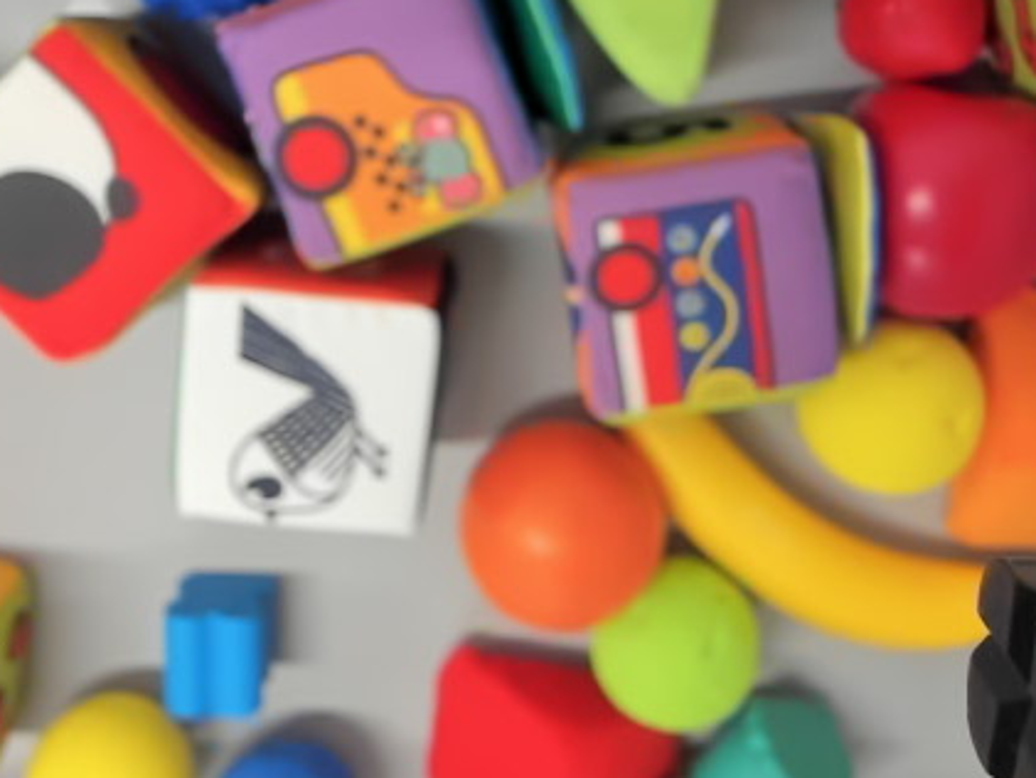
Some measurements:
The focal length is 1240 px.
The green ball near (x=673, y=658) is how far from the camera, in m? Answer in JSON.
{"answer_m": 0.435}
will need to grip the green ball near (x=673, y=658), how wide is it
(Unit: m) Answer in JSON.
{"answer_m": 0.059}
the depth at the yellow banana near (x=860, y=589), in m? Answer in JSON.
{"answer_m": 0.448}
